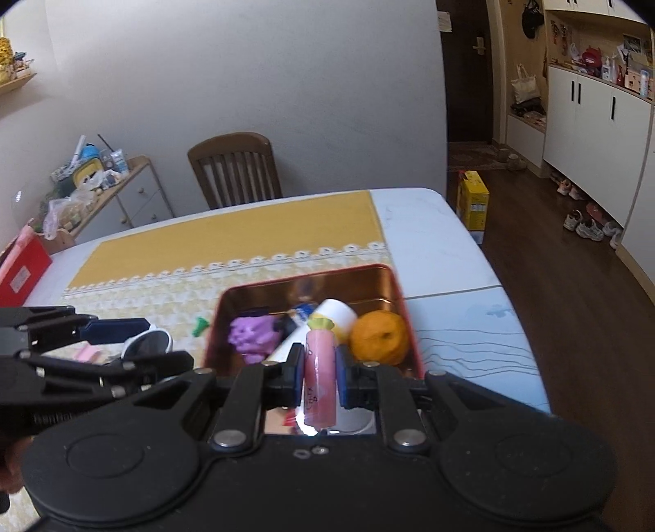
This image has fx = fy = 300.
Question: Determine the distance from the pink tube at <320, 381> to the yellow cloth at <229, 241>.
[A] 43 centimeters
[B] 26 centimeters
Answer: A

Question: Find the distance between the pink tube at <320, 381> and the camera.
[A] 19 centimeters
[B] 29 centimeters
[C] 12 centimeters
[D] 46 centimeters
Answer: C

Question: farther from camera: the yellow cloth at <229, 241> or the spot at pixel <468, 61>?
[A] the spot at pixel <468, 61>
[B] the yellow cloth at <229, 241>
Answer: A

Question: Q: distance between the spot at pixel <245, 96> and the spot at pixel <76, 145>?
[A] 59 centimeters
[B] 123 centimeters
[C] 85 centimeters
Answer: C

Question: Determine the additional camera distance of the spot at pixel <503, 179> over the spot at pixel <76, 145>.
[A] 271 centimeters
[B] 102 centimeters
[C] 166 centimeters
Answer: B

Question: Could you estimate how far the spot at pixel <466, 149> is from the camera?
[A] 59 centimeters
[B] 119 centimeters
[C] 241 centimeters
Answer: C

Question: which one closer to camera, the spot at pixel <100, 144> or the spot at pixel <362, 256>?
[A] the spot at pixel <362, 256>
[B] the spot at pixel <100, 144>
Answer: A

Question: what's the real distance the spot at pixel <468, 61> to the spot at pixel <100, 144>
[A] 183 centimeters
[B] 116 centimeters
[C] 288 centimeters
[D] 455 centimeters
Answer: C

